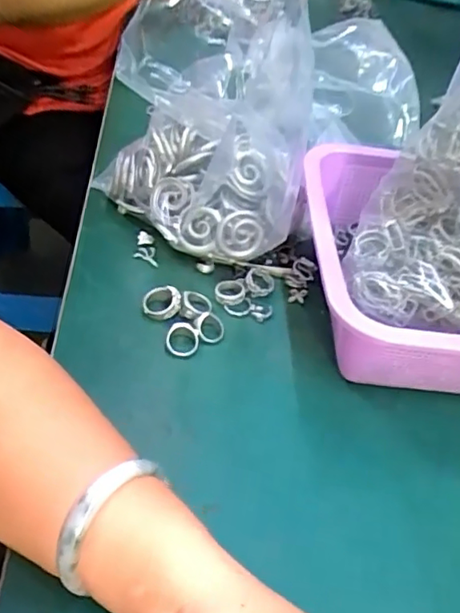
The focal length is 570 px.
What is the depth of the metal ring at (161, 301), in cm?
43.0
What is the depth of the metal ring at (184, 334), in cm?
41.0
